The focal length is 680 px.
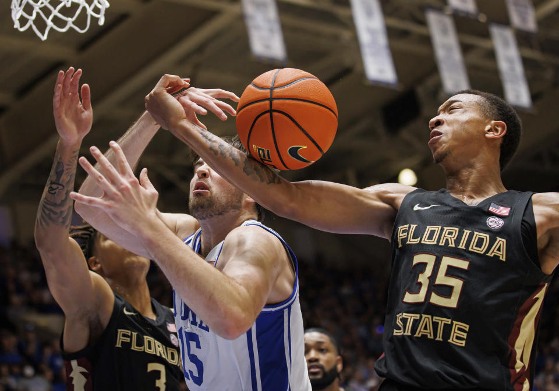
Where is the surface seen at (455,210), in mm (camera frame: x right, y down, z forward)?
(781, 69, 3049)

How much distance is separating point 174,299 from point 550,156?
19.7 m

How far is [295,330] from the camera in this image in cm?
325

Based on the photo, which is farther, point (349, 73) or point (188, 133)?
point (349, 73)

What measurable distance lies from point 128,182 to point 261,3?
837 cm

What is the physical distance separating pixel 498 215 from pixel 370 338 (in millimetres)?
14295

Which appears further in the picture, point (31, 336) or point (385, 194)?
point (31, 336)

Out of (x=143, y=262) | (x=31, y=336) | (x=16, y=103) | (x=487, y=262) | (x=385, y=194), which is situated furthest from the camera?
(x=16, y=103)

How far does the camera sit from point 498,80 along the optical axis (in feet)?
57.0

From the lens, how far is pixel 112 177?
2545 mm

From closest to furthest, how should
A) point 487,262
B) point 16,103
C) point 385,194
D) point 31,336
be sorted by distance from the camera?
point 487,262, point 385,194, point 31,336, point 16,103

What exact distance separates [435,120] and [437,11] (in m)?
9.72

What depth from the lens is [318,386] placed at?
17.7 feet

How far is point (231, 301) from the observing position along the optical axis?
2.46 m

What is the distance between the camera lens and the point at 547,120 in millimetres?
17312

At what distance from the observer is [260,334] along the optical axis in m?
3.13

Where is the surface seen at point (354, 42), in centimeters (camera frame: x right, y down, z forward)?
(151, -309, 1385)

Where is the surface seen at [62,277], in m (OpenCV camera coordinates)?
(-1.16, 0.44, 3.65)

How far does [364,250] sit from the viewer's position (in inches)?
931

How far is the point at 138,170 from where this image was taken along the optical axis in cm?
1662

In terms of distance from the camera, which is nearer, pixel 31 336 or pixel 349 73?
pixel 31 336

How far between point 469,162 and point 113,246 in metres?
2.35

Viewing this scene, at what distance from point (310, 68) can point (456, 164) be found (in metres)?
12.4
